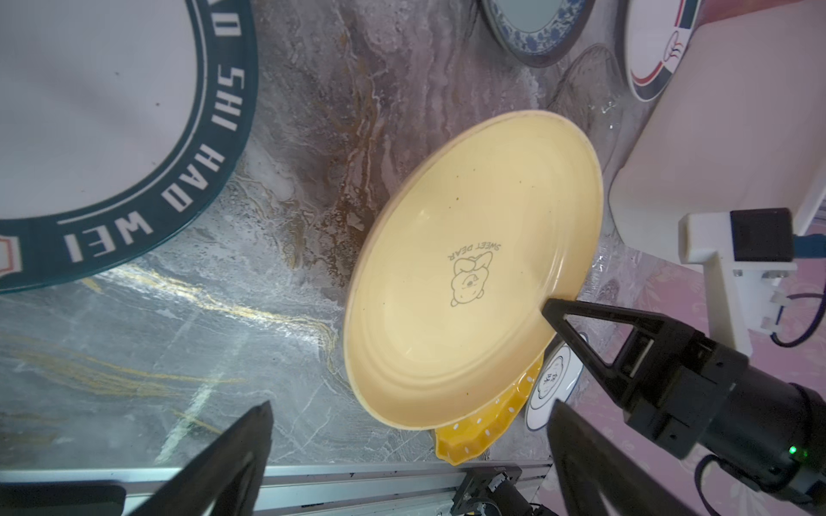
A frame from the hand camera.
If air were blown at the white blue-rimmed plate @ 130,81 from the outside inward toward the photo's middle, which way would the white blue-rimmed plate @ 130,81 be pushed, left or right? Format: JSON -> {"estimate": "right"}
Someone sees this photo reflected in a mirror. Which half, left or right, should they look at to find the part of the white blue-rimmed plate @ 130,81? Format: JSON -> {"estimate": "right"}
